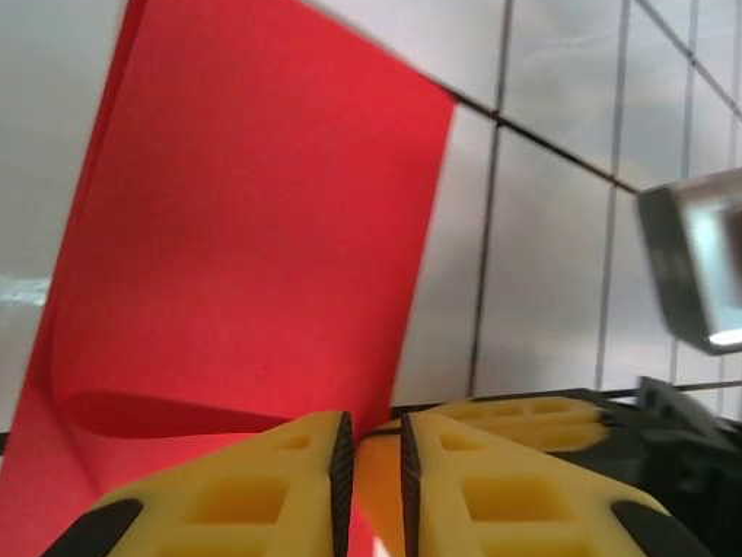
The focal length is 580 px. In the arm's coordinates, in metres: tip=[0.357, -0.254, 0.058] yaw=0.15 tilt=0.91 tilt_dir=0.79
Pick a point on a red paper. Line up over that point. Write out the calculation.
Red paper: at (231, 296)
Where the gripper would land: (219, 386)
Gap right in the picture ≈ 0.003 m
Gap up in the picture ≈ 0.020 m
Picture right, in the arm's axes = (cos(yaw), sin(yaw)) = (cos(0.15), sin(0.15)) = (0.989, 0.149)
Picture up, in the arm's axes = (-sin(yaw), cos(yaw)) = (-0.149, 0.989)
Move = gap right · picture right + gap up · picture up = 0.003 · (0.989, 0.149) + 0.020 · (-0.149, 0.989) = (0.000, 0.020) m
New position = tip + move = (0.357, -0.254) + (0.000, 0.020) = (0.357, -0.234) m
Distance to move = √(0.000² + 0.020²) = 0.02000 m
Already lined up (within 0.02 m)? 0.02000 ≥ 0.02, so no
